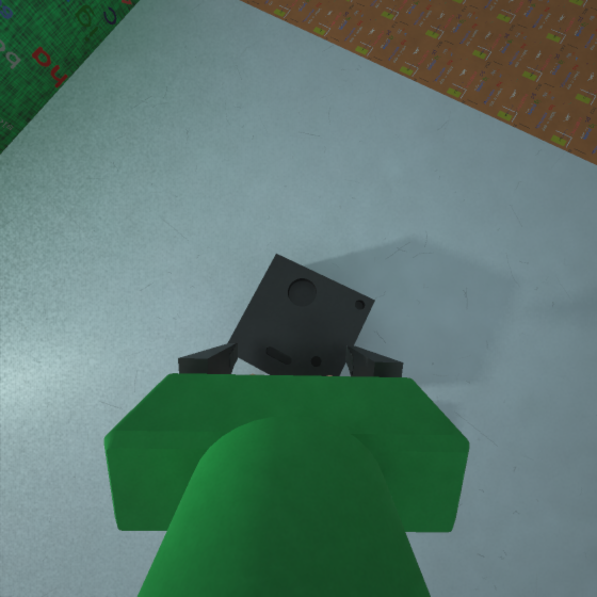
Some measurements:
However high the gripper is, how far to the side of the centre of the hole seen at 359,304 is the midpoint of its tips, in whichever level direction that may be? About 6.6 centimetres.
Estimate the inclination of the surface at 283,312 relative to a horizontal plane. About 0°.
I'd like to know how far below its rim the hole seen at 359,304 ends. About 0.8 centimetres.
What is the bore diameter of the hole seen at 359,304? About 0.9 centimetres.
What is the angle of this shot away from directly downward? About 10°.
